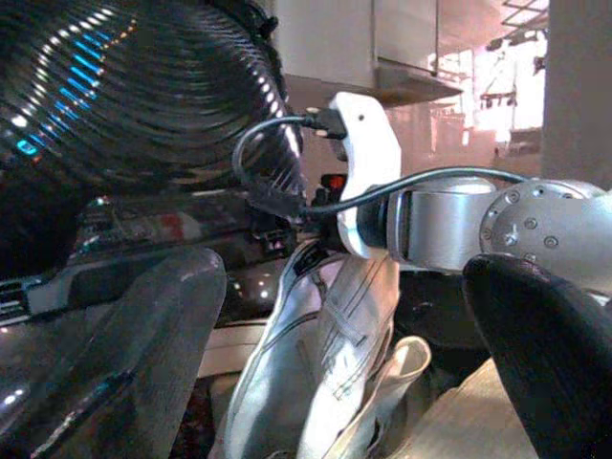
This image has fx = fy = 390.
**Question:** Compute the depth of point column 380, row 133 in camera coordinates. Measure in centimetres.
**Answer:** Its depth is about 27 cm.

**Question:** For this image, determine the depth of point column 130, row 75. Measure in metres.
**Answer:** Estimated at 0.47 m.

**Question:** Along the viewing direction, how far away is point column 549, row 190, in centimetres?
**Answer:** I'd say 19 cm.

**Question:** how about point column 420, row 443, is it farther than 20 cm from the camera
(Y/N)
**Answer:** Y.

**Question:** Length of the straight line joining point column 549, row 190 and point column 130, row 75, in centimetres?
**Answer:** 46 cm or so.

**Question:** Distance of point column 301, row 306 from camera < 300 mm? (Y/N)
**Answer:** N.

